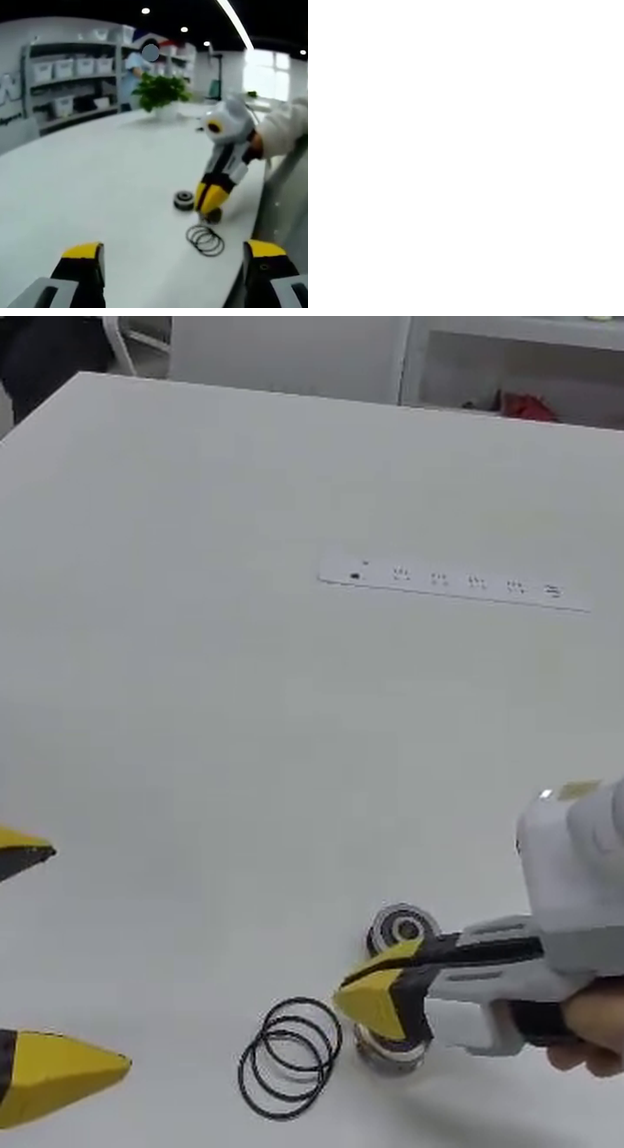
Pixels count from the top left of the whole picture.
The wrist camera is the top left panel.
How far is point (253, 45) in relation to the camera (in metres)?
3.534

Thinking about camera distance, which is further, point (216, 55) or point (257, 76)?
point (257, 76)

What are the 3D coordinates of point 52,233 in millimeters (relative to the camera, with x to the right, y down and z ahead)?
(-188, 137, 234)

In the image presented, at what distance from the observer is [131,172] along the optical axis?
43.1 centimetres

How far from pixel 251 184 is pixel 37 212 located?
497mm

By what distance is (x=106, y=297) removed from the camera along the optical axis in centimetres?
14.0

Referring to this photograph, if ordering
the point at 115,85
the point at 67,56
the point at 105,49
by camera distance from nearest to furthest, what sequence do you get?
1. the point at 67,56
2. the point at 105,49
3. the point at 115,85

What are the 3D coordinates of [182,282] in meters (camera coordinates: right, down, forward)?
(0.031, 0.157, 0.159)

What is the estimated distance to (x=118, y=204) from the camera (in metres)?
0.314

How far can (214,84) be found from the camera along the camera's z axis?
6.515 feet

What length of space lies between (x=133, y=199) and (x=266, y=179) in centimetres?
33.5

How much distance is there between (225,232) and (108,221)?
199mm

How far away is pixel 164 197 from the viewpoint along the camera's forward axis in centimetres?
32.9

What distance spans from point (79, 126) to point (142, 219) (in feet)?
3.344

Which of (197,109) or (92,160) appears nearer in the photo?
(92,160)

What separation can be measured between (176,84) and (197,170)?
648mm

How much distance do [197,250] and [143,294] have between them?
0.101 m

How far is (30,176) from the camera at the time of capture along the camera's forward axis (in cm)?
44.0

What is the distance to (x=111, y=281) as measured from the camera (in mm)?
162

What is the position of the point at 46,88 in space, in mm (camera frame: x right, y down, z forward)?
(-1690, -1032, 2072)

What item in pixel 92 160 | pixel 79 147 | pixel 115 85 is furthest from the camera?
pixel 115 85

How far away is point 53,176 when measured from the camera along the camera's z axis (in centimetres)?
43.3

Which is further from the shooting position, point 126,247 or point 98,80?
point 98,80
